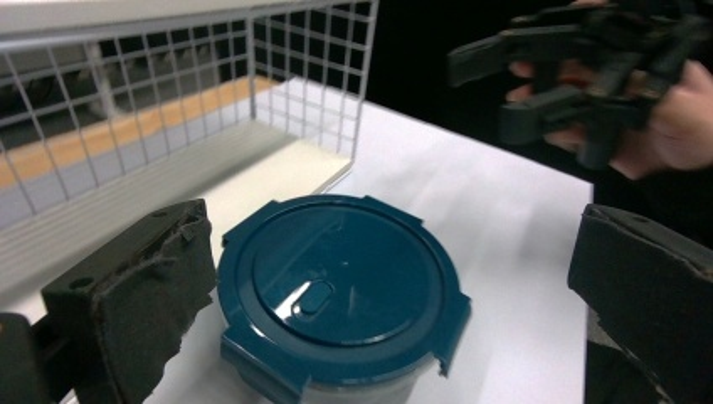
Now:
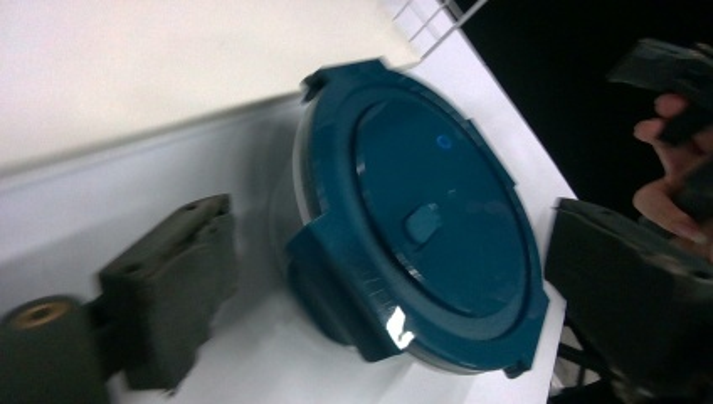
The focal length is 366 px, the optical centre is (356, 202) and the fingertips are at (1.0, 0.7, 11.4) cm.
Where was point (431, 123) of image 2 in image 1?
[322, 219]
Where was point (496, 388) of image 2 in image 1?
[513, 377]
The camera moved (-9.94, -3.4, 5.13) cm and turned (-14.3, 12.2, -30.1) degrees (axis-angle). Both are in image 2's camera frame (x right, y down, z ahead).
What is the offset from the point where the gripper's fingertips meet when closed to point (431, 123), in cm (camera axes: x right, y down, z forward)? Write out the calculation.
In image 1: (322, 219)
Lens distortion: small
Corrected for the turn = (322, 219) rotated by (14.3, -12.2, 30.1) degrees = (262, 87)
Shift in x = 262 - 431 = -169 px
Pixels from centre = 262 - 356 = -94 px
Depth = (focal length × move right - pixels from centre × move ahead) / shift = (366 × (-9.94) - (-94) × 5.13) / (-169) = (-3638.04 - (-482.22)) / (-169) = -3155.82 / (-169) = 18.7 cm
Right of the camera = (x - centre x) × depth / focal length = (431 - 356) × 18.7 / 366 = 3.8 cm
Down from the camera = (y - centre y) × depth / focal length = (123 - 202) × 18.7 / 366 = -4.0 cm
Offset = (right, down, depth) - fingertips = (3.8, -4.0, 18.7) - (1.0, 0.7, 11.4) = (2.8, -4.7, 7.3) cm
If I closed now, would that point be between the fingertips? no
